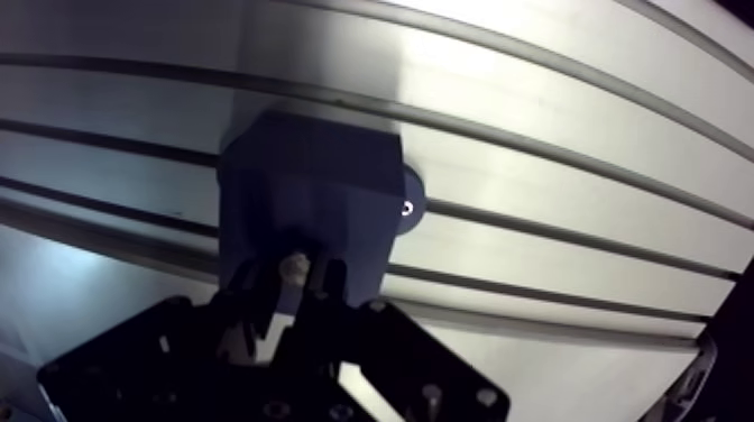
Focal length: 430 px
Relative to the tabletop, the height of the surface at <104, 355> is 0.152 meters.
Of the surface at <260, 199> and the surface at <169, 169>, the surface at <169, 169> is lower.
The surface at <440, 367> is 0.147 meters above the tabletop.
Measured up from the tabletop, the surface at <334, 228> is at 0.073 meters.
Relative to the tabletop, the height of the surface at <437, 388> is 0.154 meters.
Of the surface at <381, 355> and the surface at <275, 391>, the surface at <381, 355> is lower.
